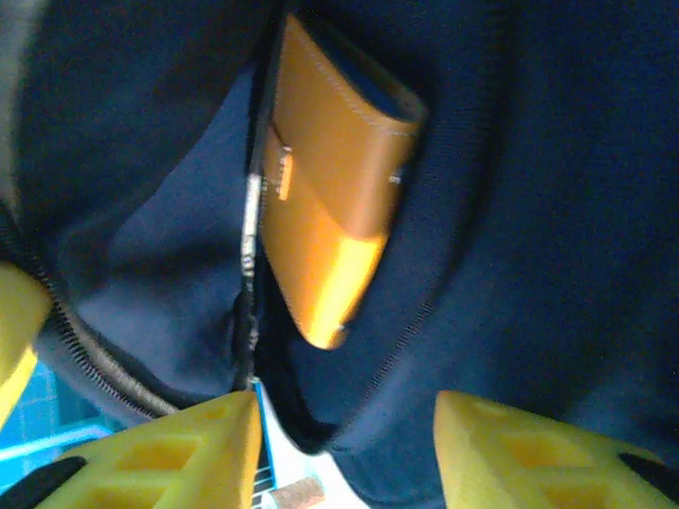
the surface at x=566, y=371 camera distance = 8.7 centimeters
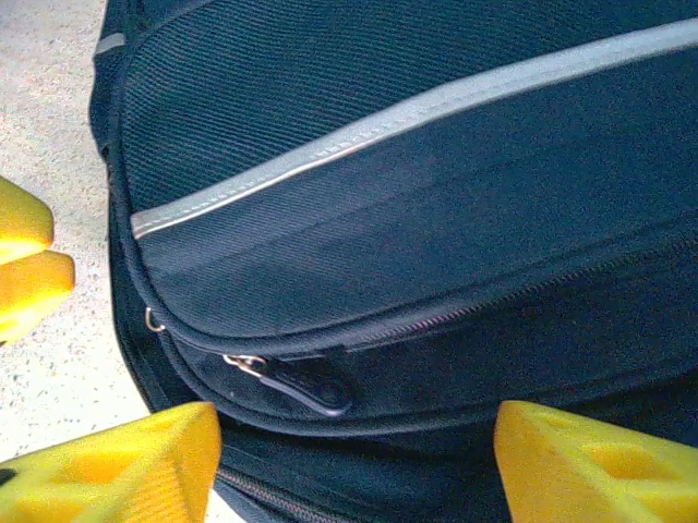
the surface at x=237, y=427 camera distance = 14.3 centimeters
